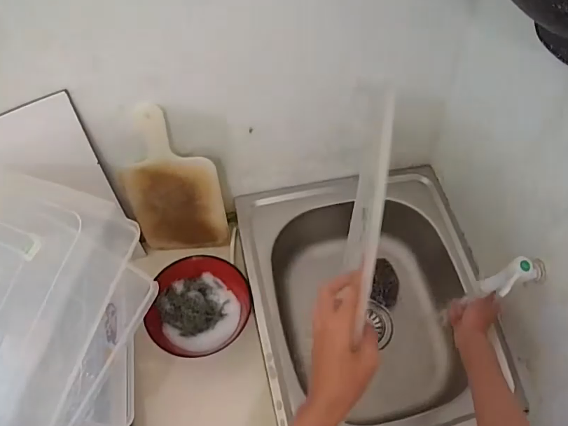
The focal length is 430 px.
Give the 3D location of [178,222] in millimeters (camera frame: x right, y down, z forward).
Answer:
(-187, 14, 758)

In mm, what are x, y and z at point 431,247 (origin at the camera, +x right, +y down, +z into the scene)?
(275, 58, 776)

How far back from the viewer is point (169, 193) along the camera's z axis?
2.336 ft

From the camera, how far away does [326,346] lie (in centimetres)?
38.4

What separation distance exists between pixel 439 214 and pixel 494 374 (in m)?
0.391

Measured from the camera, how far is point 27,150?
610mm

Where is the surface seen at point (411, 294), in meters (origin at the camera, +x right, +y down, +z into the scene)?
(0.250, 0.154, 0.813)

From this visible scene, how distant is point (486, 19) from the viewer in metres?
0.520

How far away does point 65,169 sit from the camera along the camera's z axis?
0.616 meters

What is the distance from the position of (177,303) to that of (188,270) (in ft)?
0.196

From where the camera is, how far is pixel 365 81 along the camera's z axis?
0.685 meters

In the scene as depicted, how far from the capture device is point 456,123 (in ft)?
2.250

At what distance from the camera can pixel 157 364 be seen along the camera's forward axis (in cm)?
68.1

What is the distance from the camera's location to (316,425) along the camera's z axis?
350mm
